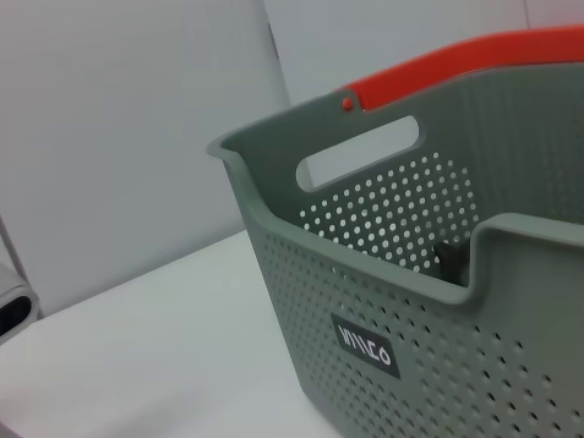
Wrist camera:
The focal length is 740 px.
Question: Pixel [303, 16] and pixel [129, 433]: which is further from the camera? Answer in a sentence.
Answer: Pixel [303, 16] is further.

Question: how far away is pixel [458, 147] from the camera in this shot
[m] Tell me briefly.
Answer: 0.590m from the camera.

Question: How far away does pixel [436, 118] sit from the point where this was shot? [m] Tell me briefly.
Answer: Close to 0.578m.

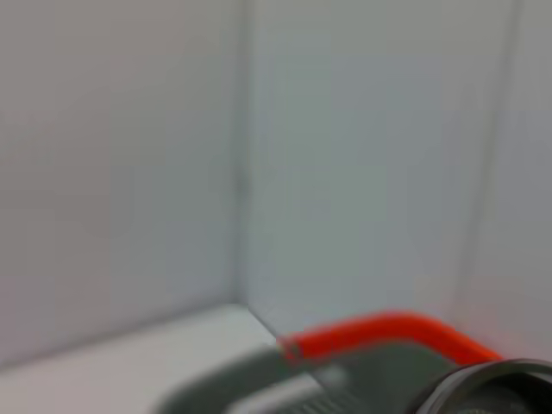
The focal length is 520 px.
Question: Pixel [370, 248] and pixel [469, 220]: which is further from the camera? Answer in a sentence.
Answer: Pixel [370, 248] is further.

Question: how far away is pixel [33, 95] from the camera in this shot
[m] Tell me briefly.
Answer: 0.609m from the camera.

Question: How far away does pixel [353, 373] sit from the point where this was shot? [m] Tell me briefly.
Answer: Close to 0.459m.

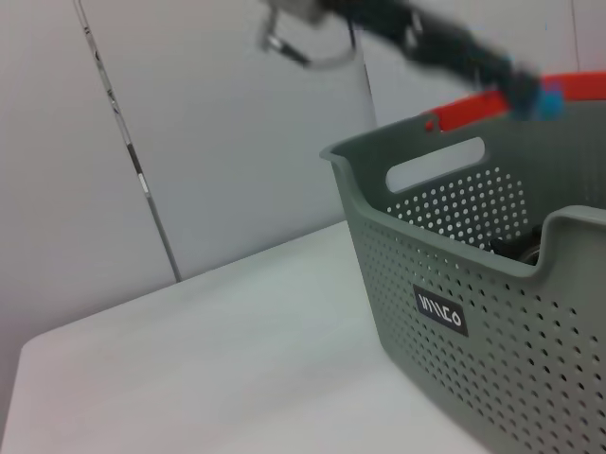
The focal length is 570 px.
Question: Pixel [459, 282] and pixel [356, 100]: which is further from the camera? Answer in a sentence.
Answer: Pixel [356, 100] is further.

Question: how far away is pixel [345, 288] from the camera in this shot
[m] Tell me briefly.
Answer: 0.699m from the camera.

Question: How far away does pixel [209, 236] sit from the point where this was shot? [m] Tell me briefly.
Answer: Close to 0.883m.

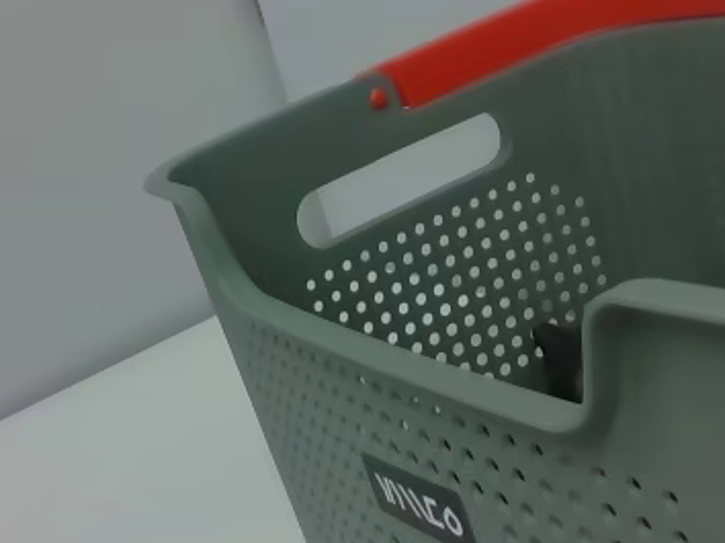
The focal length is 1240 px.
Question: Pixel [13, 412] and pixel [293, 220]: which is further from the camera? Answer in a sentence.
Answer: Pixel [13, 412] is further.

Question: how far away is pixel [27, 482] from the camera in this shot
[m] Tell me briefly.
Answer: 0.746m from the camera.

Question: How far away does pixel [470, 70] sit from the point where this was shot? [m] Tell me briefly.
Answer: Close to 0.570m.

